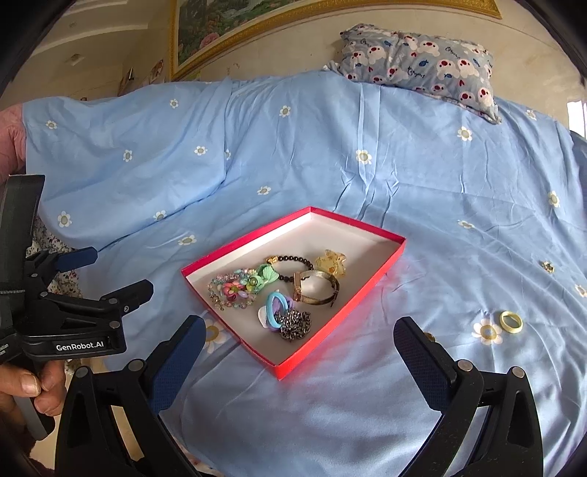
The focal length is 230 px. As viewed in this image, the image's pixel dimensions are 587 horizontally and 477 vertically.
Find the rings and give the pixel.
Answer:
(511,322)

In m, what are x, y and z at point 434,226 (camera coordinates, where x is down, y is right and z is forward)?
(-0.051, 0.278, 0.401)

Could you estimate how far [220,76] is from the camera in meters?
0.989

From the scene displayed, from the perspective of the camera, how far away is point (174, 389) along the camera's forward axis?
0.066 m

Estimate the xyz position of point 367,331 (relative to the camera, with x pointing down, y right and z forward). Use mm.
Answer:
(85, 74, 222)

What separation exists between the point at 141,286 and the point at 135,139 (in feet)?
2.533

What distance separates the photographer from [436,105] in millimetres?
466

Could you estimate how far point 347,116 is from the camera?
0.572 metres

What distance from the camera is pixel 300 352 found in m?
0.187

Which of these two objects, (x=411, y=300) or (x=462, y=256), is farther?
(x=462, y=256)

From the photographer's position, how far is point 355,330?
0.225 metres

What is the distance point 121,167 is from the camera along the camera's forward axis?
0.551 metres

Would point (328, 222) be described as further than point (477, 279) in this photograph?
Yes

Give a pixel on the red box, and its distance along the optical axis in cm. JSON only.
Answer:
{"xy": [341, 312], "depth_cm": 22.2}

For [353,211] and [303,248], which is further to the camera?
[353,211]

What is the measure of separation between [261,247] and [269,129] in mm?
536

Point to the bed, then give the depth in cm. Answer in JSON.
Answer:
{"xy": [440, 220], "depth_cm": 42.5}

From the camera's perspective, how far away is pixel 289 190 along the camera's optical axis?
0.665m

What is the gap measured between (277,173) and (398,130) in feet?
1.345

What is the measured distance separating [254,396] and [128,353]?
219 mm
